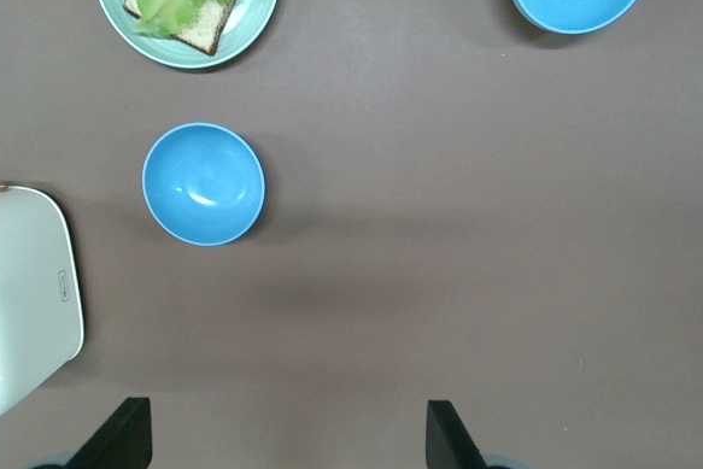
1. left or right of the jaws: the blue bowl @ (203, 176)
Going by the photo, left.
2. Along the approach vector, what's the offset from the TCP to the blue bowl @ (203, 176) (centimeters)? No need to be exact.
Around 40 cm forward.
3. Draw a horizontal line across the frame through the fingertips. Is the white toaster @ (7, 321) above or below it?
In the frame, the white toaster @ (7, 321) is above the fingertips.
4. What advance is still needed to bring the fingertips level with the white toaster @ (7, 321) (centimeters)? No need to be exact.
Roughly 29 cm.
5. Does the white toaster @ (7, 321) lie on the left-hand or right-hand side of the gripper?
Confirmed: left.
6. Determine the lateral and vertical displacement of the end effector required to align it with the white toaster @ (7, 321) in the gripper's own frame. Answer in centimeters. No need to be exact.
Move the gripper 30 cm left and 5 cm down.
